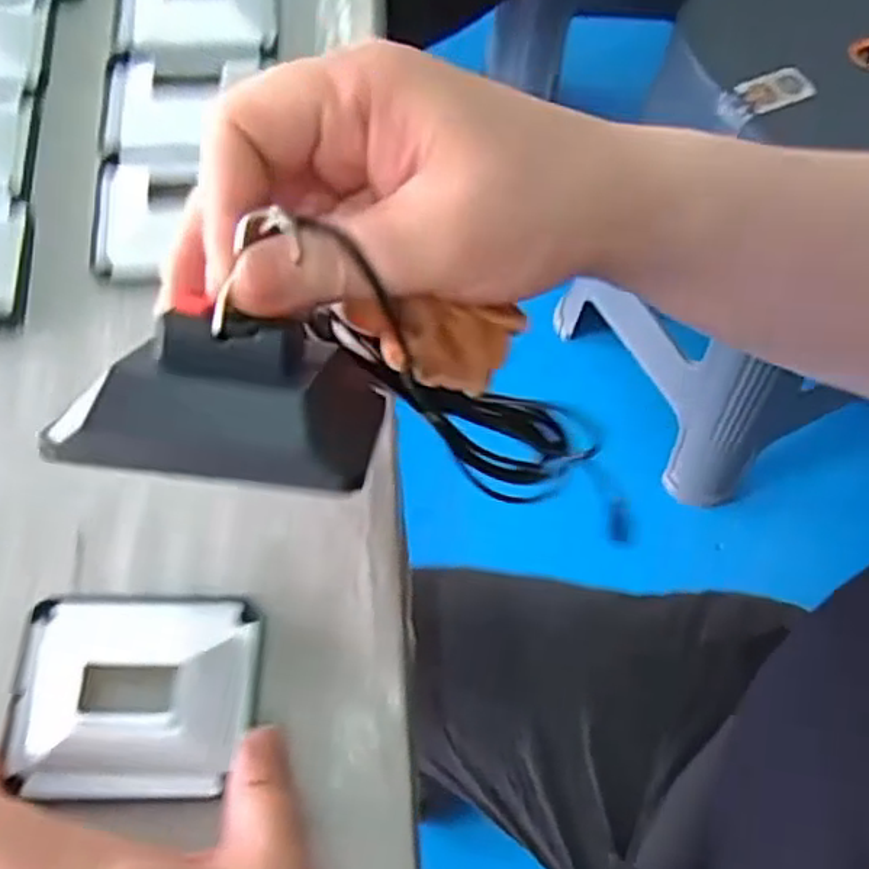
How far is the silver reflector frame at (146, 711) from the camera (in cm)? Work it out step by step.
Edges: (11, 695), (256, 695)
Actual span ~ 8.2 cm
Span in the image = 256 - 11 = 245 px
Focal length ~ 830 px
Depth = focal length * actual span / span in the image = 830 * 8.2 / 245 = 27.8 cm
